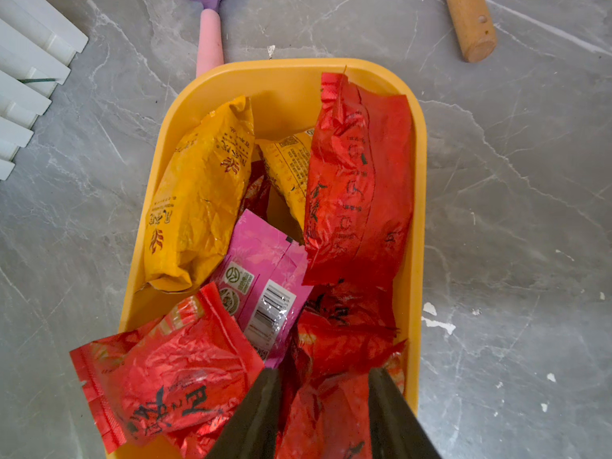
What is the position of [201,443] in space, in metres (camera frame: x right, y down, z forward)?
(-0.051, 0.098, 0.135)

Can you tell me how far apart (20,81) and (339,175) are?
13.37 inches

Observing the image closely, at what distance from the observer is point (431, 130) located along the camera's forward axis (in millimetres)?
207

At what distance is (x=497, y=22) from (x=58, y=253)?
42.6cm

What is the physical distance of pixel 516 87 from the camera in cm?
20.0

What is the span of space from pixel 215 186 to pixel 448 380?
0.614 ft

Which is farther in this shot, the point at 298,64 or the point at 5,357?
the point at 5,357

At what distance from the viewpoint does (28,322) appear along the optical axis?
25.2 centimetres

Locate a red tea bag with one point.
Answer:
[325, 428]

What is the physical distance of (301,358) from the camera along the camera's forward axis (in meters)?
0.143

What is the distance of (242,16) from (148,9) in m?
0.109

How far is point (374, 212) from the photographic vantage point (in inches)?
4.85

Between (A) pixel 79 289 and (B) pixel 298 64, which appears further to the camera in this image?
(A) pixel 79 289

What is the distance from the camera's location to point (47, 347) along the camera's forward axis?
0.244 meters

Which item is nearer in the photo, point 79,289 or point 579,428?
point 579,428

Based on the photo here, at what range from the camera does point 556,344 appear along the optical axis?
167mm

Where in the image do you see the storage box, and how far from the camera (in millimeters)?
[284,82], 175 millimeters

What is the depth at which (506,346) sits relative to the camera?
17.3cm

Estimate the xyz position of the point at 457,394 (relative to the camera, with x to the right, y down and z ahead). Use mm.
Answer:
(101, 102, 174)
